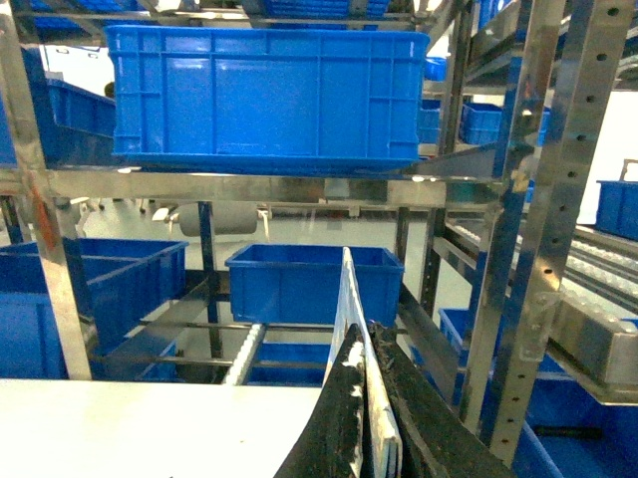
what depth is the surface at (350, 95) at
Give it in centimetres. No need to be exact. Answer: That's 52 cm.
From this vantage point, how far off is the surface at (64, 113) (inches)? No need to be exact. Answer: Looks like 32 in.
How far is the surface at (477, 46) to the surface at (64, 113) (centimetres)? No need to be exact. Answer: Approximately 95 cm.
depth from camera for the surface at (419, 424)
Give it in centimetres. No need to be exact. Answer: Estimated at 7 cm.
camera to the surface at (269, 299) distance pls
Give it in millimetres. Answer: It's 1066 mm away.
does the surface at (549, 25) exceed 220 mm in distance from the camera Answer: yes
